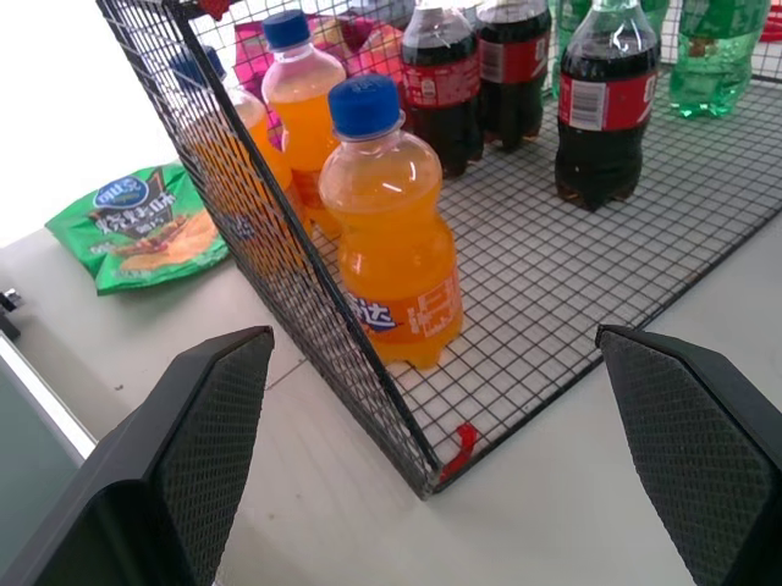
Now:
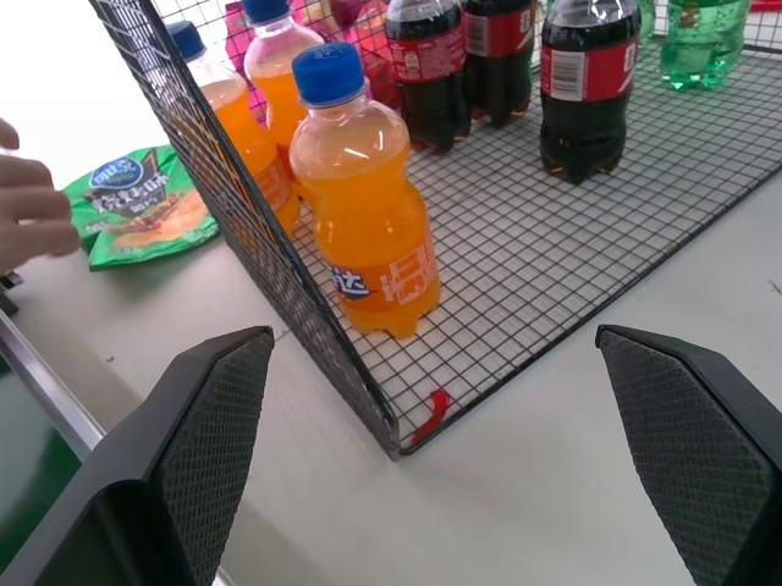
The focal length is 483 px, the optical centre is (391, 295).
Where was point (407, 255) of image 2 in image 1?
[435, 288]
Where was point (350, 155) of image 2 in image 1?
[383, 188]
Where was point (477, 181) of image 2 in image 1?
[491, 206]
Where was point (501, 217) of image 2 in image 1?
[518, 244]
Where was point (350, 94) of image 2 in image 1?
[386, 128]
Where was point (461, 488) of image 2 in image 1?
[494, 529]
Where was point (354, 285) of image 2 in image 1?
[380, 317]
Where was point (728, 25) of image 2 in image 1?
[738, 56]
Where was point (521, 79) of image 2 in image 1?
[533, 105]
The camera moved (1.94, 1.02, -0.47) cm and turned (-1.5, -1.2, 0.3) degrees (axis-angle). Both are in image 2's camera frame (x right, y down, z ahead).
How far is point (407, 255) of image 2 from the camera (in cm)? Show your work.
Match in image 1: (435, 288)
Lens distortion: small
With the camera's turn undone = (435, 288) rotated by (1.5, 1.2, -0.3) degrees = (445, 275)
Disparity in x = 445 - 407 = 38 px
Pixels from centre = 445 - 391 = 54 px
Depth = (focal length * move right - pixels from centre * move ahead) / disparity = (483 * 1.94 - 54 * (-0.47)) / 38 = (937.02 - (-25.38)) / 38 = 962.4 / 38 = 25.3 cm
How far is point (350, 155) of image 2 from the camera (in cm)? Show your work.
Match in image 1: (383, 188)
Lens distortion: small
With the camera's turn undone = (383, 188) rotated by (1.5, 1.2, -0.3) degrees = (393, 175)
Disparity in x = 393 - 350 = 43 px
Pixels from centre = 393 - 391 = 2 px
Depth = (focal length * move right - pixels from centre * move ahead) / disparity = (483 * 1.94 - 2 * (-0.47)) / 43 = (937.02 - (-0.94)) / 43 = 937.96 / 43 = 21.8 cm
